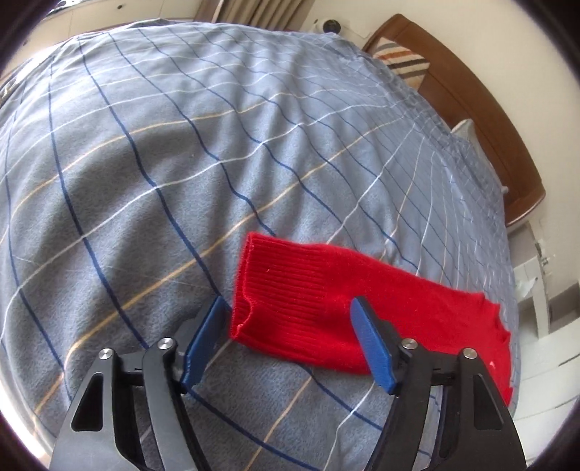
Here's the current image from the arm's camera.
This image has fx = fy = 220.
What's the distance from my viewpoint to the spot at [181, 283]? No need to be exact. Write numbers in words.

one hundred one millimetres

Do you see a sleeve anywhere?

yep

